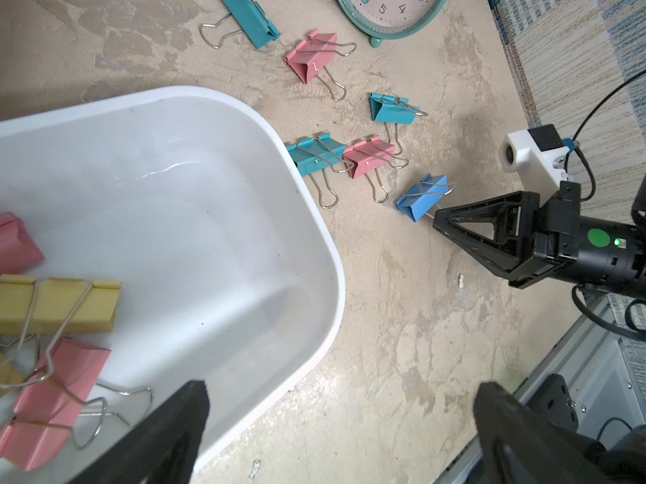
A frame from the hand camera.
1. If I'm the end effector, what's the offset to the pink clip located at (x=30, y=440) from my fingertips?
left: 15.1 centimetres, down: 5.6 centimetres and forward: 1.7 centimetres
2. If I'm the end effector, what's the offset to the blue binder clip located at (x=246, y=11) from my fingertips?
left: 7.8 centimetres, up: 13.5 centimetres and forward: 21.7 centimetres
